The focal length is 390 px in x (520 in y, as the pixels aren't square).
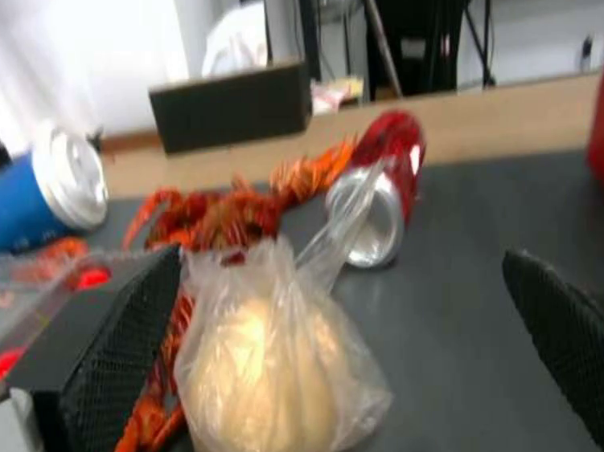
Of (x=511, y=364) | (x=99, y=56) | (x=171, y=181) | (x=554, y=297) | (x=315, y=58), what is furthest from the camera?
(x=315, y=58)

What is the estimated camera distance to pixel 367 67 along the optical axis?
2548 millimetres

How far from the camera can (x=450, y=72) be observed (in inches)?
77.94

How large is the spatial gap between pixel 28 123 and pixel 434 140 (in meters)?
0.793

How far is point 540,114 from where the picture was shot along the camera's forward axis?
462mm

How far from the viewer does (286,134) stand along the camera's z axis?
586 millimetres

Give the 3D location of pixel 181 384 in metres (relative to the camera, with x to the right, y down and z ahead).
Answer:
(-0.054, 0.054, 0.177)

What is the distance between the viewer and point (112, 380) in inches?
3.30

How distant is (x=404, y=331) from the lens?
0.230 metres

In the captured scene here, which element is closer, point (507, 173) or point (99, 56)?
point (507, 173)

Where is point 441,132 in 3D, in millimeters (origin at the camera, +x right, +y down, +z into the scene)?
(171, -86, 478)

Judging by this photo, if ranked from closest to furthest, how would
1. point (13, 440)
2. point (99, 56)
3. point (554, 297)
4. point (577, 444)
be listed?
point (13, 440), point (554, 297), point (577, 444), point (99, 56)

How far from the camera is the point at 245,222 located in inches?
12.74

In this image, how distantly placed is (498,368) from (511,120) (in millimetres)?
345

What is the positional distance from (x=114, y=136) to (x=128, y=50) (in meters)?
0.128

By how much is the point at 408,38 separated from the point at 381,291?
8.123 ft

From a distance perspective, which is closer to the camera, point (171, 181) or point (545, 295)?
point (545, 295)

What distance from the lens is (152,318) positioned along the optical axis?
0.338ft

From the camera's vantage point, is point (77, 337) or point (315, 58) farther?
point (315, 58)

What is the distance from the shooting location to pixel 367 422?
178 millimetres

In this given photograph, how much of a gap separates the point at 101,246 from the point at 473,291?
1.175ft

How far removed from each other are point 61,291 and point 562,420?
0.316 metres

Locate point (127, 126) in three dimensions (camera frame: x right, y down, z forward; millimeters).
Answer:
(-316, -136, 720)
